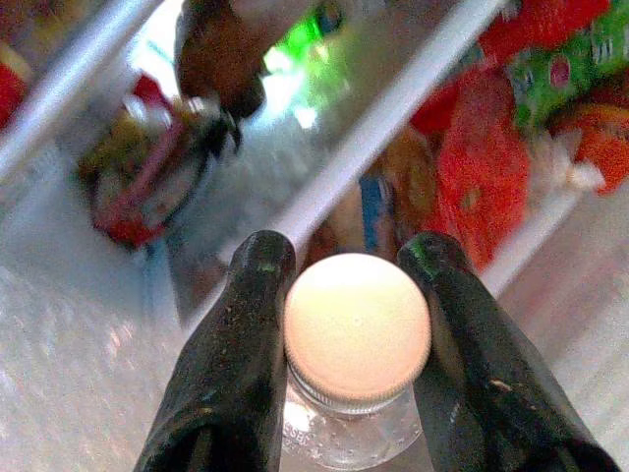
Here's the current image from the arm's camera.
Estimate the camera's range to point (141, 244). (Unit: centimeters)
38
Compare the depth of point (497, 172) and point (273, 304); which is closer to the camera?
point (273, 304)
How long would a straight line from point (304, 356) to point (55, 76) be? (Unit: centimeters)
15
